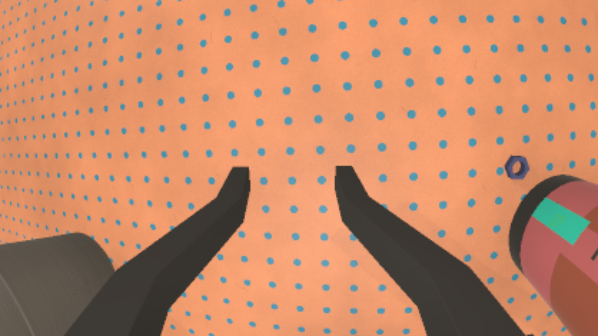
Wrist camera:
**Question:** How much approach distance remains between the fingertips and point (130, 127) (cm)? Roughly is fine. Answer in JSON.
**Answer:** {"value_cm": 4}

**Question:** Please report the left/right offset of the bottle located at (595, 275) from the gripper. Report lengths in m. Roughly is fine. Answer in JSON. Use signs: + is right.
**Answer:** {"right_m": 0.08}

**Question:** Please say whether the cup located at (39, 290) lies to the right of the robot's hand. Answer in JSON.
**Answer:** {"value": false}

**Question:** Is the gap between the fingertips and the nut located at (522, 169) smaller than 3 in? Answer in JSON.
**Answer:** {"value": false}

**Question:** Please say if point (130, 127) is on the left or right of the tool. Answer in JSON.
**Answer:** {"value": "left"}

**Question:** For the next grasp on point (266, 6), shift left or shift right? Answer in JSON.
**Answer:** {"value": "left"}

